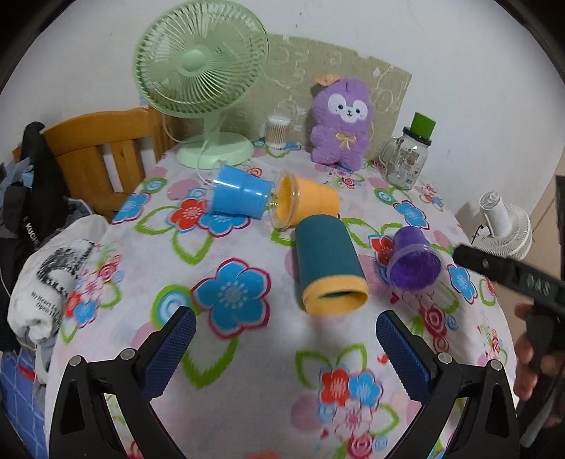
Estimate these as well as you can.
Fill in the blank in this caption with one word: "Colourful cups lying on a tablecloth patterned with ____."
Flowers

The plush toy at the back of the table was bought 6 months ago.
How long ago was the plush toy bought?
The plush toy was bought 6 months ago.

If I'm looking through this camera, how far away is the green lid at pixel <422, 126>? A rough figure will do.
~34 centimeters.

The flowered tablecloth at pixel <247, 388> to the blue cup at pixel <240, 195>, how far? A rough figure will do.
~22 centimeters.

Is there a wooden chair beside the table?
Yes, a wooden chair stands beside the table.

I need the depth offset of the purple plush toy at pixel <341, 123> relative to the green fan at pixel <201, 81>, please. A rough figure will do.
~16 centimeters.

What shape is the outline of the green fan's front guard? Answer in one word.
Round

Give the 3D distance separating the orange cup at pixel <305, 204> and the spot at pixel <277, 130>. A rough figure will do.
~29 centimeters.

